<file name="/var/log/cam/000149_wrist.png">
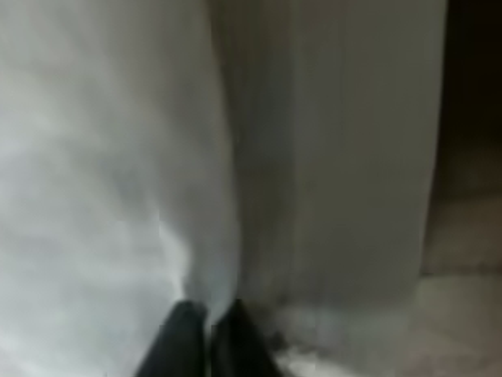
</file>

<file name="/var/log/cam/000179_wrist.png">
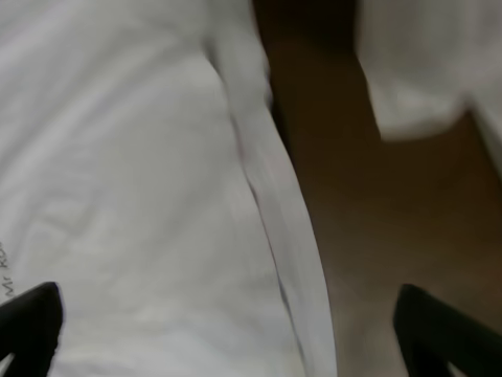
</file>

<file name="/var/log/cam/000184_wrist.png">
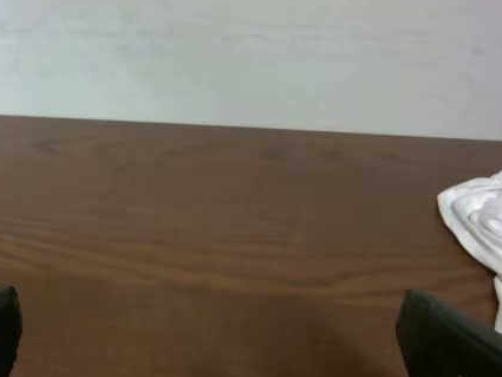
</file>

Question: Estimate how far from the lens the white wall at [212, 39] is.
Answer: 55.0 cm, roughly.

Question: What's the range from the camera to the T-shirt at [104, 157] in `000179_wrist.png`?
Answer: Roughly 27.3 cm from the viewpoint.

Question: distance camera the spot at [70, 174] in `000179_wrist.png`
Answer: Depth: 28.4 cm.

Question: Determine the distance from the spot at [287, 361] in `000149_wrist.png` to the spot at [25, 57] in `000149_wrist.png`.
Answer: It comes to 7.1 cm.

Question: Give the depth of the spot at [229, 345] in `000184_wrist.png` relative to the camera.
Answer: About 27.8 cm from the camera.

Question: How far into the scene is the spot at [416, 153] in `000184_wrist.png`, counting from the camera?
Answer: I'd say 56.1 cm.

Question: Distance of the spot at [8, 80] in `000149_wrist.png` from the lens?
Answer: It's about 8.5 cm away.

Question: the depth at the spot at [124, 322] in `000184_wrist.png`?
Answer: The depth is 28.6 cm.

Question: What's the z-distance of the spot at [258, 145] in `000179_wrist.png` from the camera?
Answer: It's roughly 23.9 cm from the lens.

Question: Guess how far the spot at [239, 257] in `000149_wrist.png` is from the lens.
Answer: Depth: 9.1 cm.

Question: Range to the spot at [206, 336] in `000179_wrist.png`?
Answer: Maybe 26.9 cm.

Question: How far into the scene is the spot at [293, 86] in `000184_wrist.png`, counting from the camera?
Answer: About 58.0 cm from the camera.

